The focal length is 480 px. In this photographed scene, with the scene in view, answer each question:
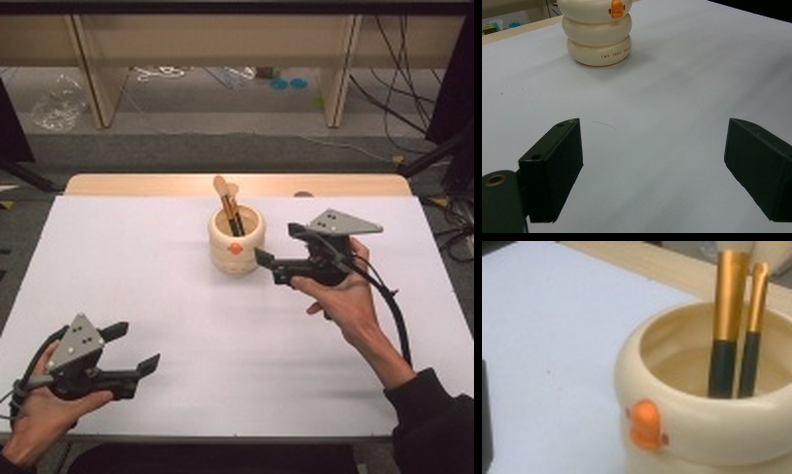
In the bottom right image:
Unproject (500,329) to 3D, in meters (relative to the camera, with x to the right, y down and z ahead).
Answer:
(-0.123, -0.025, 0.427)

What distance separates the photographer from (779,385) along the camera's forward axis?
10.13 inches

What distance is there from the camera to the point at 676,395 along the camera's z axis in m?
0.197

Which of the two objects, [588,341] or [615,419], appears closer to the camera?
[615,419]

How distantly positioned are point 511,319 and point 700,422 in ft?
0.964

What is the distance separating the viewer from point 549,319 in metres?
0.438

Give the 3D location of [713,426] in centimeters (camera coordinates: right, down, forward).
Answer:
(3.0, 2.7, 19.1)

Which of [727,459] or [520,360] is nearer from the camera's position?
[727,459]

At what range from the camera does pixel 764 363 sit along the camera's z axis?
0.260 metres

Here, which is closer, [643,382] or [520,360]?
[643,382]

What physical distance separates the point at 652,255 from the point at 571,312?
16.7 cm

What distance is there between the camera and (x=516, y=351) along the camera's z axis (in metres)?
0.399

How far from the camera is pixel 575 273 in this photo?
50.7cm

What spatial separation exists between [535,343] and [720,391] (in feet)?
0.693

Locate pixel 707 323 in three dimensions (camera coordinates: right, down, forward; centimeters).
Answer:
(3.8, -1.8, 26.1)

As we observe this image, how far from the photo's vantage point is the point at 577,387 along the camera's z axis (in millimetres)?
359

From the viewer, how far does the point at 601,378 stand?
1.197 feet

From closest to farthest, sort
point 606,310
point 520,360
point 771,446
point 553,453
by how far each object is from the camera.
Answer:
point 771,446, point 553,453, point 520,360, point 606,310

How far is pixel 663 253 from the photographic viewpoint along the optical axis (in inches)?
22.64

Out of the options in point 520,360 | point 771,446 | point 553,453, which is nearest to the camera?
point 771,446

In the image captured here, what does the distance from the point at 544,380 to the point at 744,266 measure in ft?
0.620

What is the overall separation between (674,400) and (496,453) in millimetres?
163

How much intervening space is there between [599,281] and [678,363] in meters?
0.241
